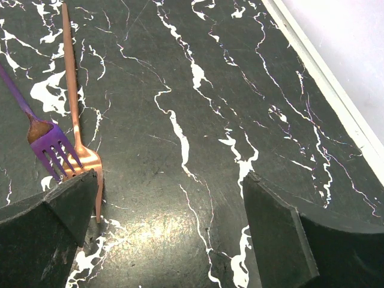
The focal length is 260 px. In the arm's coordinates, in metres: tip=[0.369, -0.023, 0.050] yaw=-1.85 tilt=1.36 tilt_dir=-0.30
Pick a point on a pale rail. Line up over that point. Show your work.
Pale rail: pixel (341, 102)
Going straight down, the gripper lands at: (164, 197)
Error right in the picture ≈ 0.167 m
Error up in the picture ≈ 0.098 m
Picture right, in the arm's axes = (cos(yaw), sin(yaw)) = (cos(-1.85), sin(-1.85)) = (-0.276, -0.961)
Picture up, in the arm's axes = (-sin(yaw), cos(yaw)) = (0.961, -0.276)
Move = error right × picture right + error up × picture up = 0.167 × (-0.276, -0.961) + 0.098 × (0.961, -0.276) = (0.048, -0.188) m
Target = tip + move = (0.369, -0.023) + (0.048, -0.188) = (0.417, -0.211) m
Length of the move = √(0.048² + (-0.188)²) = 0.194 m
Lined up before the move (within 0.02 m)? 0.194 ≥ 0.02, so no
